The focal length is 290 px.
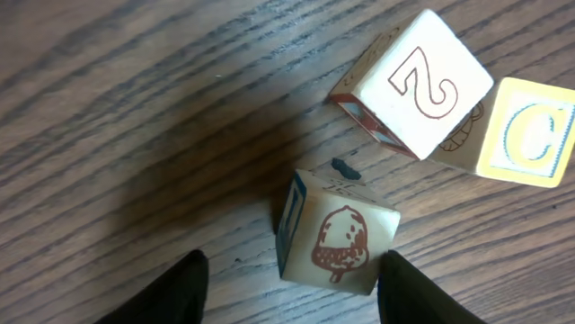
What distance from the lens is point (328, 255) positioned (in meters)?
0.09

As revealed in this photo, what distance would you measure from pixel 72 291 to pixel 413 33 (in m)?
0.15

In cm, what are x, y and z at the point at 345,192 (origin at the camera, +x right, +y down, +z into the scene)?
(1.8, 0.9, 9.1)

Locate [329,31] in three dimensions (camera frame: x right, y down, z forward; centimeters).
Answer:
(1.5, -4.7, 10.3)

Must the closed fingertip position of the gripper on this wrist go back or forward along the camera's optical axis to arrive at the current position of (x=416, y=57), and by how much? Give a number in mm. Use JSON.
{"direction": "back", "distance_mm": 17}

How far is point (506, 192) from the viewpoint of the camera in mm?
123

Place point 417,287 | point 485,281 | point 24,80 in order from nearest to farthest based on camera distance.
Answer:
point 417,287 < point 24,80 < point 485,281

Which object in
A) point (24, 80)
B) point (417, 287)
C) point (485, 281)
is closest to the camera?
point (417, 287)

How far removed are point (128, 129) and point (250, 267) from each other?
70 mm

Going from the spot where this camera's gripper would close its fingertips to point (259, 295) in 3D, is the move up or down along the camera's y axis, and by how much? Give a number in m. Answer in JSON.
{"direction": "down", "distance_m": 0.022}

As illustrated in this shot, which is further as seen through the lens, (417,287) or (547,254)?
(547,254)

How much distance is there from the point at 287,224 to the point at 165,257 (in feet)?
0.18

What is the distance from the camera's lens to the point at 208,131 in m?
0.11

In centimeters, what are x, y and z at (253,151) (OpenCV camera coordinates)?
(-1.3, -0.4, 10.9)

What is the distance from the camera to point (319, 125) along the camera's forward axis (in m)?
0.11

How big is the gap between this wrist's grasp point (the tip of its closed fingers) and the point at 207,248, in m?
0.04

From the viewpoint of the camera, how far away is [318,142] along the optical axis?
11.1cm

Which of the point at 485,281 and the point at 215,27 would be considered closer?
the point at 215,27

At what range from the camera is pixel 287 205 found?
4.30 inches

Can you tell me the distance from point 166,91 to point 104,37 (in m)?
0.03

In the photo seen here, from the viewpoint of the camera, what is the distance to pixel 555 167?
3.49 inches

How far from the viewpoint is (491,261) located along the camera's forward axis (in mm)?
130

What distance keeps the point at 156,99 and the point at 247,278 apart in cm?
7.8

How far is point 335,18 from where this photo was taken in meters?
0.10

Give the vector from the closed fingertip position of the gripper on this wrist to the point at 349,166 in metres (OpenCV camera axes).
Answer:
(0.025, -0.032, 0.019)

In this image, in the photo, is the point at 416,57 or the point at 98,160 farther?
the point at 98,160

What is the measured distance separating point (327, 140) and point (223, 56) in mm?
48
